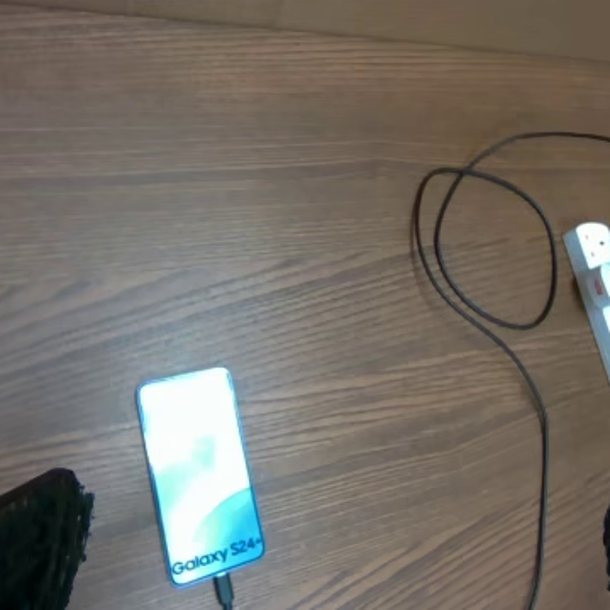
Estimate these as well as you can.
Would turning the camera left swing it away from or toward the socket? Away from.
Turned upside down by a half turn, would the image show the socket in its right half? No.
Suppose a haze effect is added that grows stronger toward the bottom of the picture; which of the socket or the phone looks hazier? The phone.
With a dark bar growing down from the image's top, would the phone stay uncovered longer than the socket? Yes.
